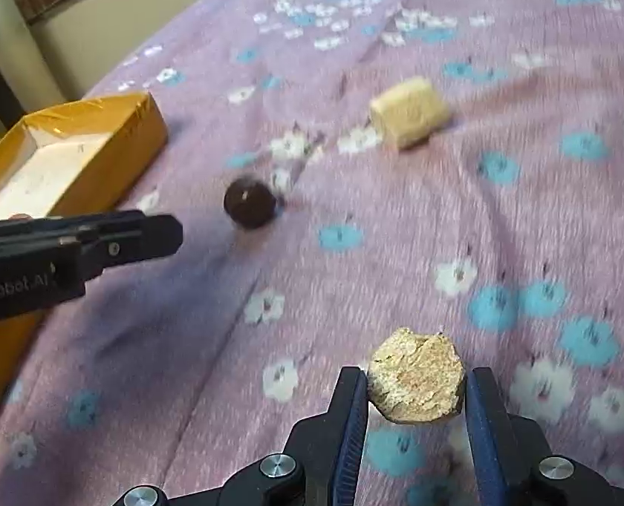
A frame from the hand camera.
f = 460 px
the spot at pixel (426, 291) range from camera (inches):
7.0
nearer to lens (the spot at pixel (274, 43) / the spot at pixel (455, 23)):
spot at pixel (455, 23)
depth at the spot at pixel (281, 321) (inches):
7.5
camera-to-spot at pixel (479, 386) distance (inches):
4.1
estimated depth of the spot at pixel (212, 24) (inches):
20.1
camera-to-spot at pixel (551, 80) distance (inches):
9.5
